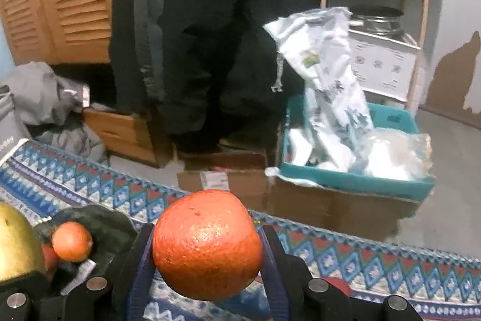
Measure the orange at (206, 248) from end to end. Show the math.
Physical span ≈ 4.2 cm
Edge pixels: (184, 196), (227, 298)
Apparent span = √((227 - 184)² + (298 - 196)²) = 111 px
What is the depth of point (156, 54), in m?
0.596
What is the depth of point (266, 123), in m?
0.680
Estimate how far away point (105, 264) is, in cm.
37.6
